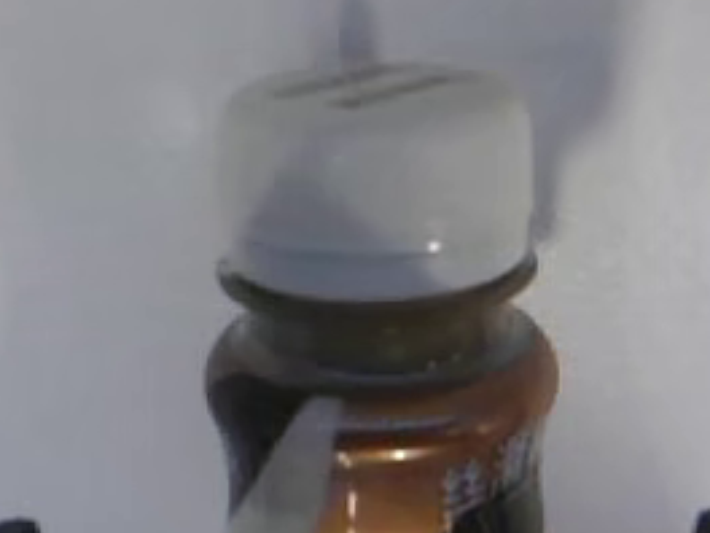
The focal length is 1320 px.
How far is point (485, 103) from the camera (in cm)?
13.0
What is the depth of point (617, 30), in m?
0.152
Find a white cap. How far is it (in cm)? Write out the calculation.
Location: (372, 181)
Endpoints: (221, 183), (531, 183)
Size in the image = 531 − 221 = 310 px
Actual size ≈ 3.1 cm
Depth = focal length × actual size / size in the image = 1320 × 3.1 / 310 = 13.2 cm
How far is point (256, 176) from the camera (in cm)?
12.5
